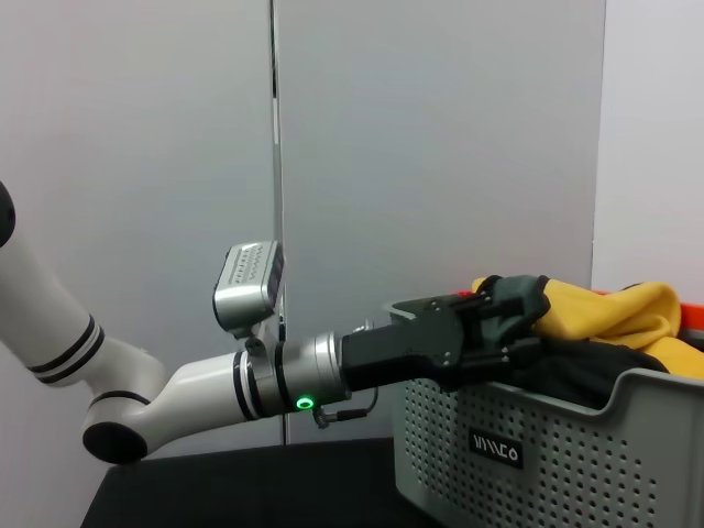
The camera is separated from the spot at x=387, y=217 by 29.6 inches.
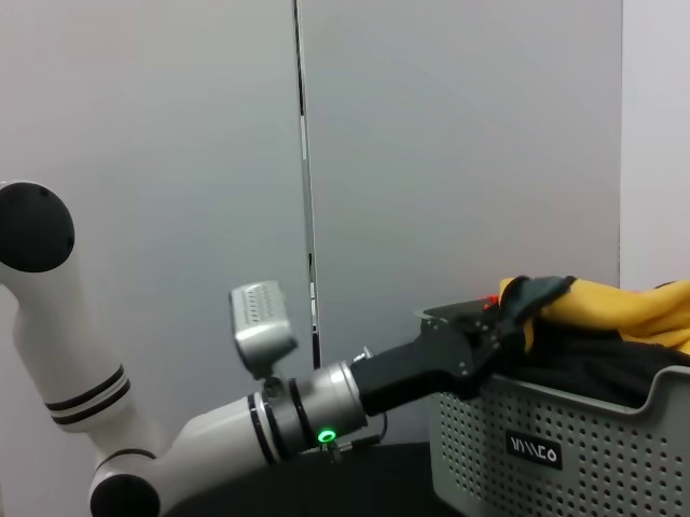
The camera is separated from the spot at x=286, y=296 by 29.1 inches.
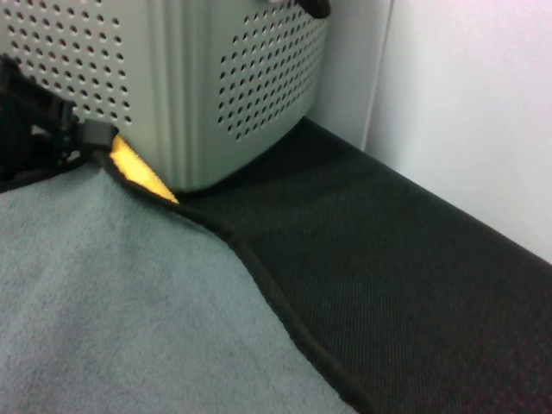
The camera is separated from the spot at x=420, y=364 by 10.3 inches.
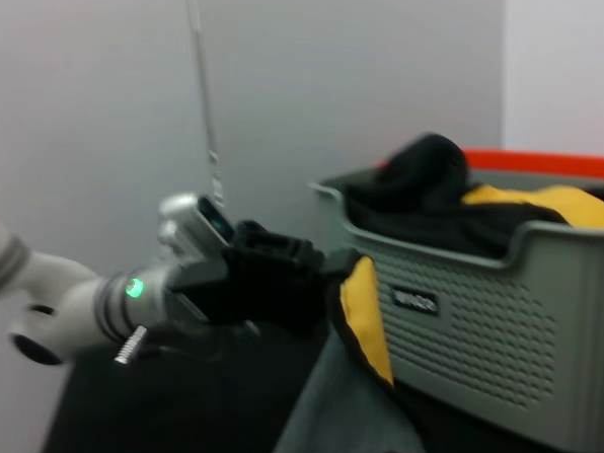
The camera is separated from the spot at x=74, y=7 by 25.7 inches.
